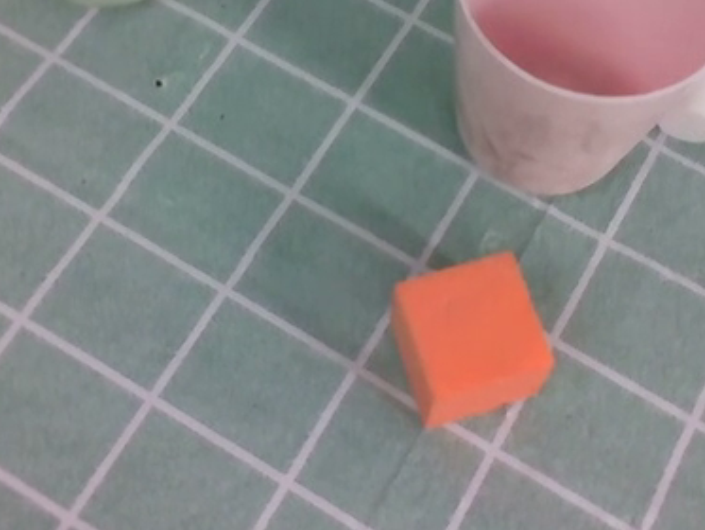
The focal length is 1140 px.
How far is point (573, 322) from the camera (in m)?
0.371
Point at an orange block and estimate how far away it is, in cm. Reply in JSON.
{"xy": [473, 337], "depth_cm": 32.7}
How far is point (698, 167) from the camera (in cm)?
39.9
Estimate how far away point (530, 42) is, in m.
0.396
